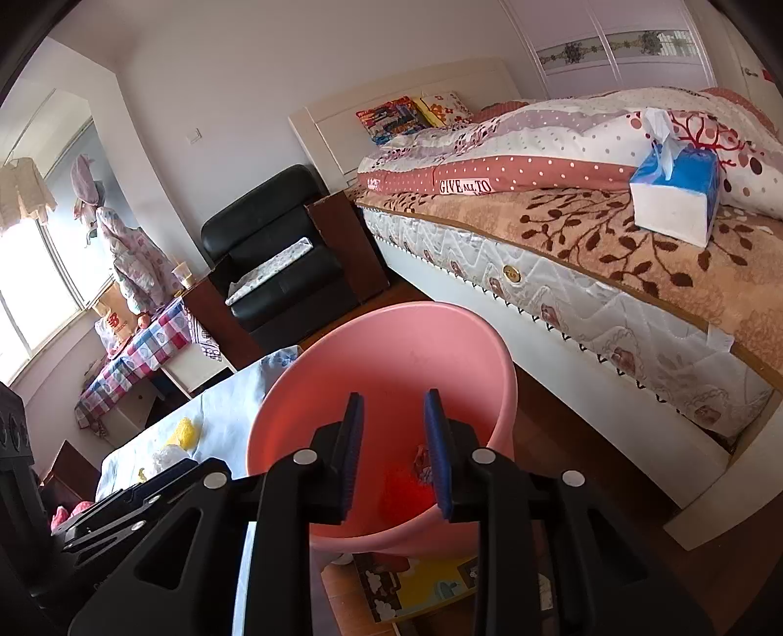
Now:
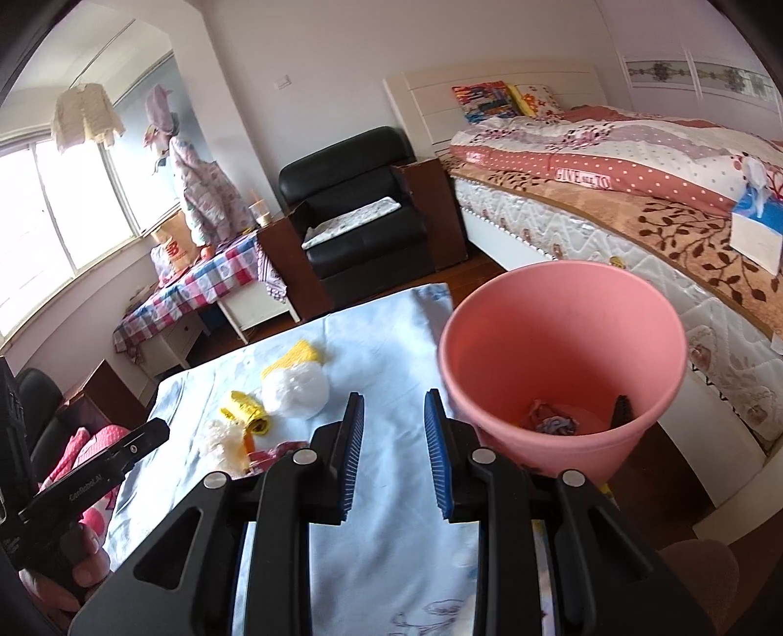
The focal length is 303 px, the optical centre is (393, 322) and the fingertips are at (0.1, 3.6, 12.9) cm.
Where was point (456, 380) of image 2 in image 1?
[264, 462]
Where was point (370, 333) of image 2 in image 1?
[231, 408]
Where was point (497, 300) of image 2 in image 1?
[328, 362]
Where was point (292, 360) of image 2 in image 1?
[176, 438]
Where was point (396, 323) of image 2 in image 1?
[246, 396]
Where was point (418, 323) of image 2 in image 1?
[257, 397]
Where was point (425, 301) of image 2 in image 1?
[271, 370]
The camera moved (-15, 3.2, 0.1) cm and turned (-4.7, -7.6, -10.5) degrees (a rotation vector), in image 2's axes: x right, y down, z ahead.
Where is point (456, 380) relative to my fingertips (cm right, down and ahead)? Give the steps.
In image 1: (264, 462)
Lens distortion: too large to triangulate
Depth ≈ 22.5 cm
Right of the camera ≈ 4.9 cm
Down from the camera ≈ 4.4 cm
Offset = (right, down, depth) - fingertips = (4.9, 4.4, 22.5) - (0.1, 3.6, 12.9) = (4.8, 0.8, 9.6) cm
Would the fingertips close on that exact spot? no
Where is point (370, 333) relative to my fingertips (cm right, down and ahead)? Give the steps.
In image 1: (231, 408)
Lens distortion: too large to triangulate
Depth ≈ 37.3 cm
Right of the camera = (x - centre x) × depth / focal length = (370 - 393) × 37.3 / 303 = -2.8 cm
Down from the camera = (y - centre y) × depth / focal length = (333 - 322) × 37.3 / 303 = 1.4 cm
Offset = (right, down, depth) - fingertips = (-2.8, 1.4, 37.3) - (0.1, 3.6, 12.9) = (-2.9, -2.2, 24.4) cm
Would the fingertips close on that exact spot? no
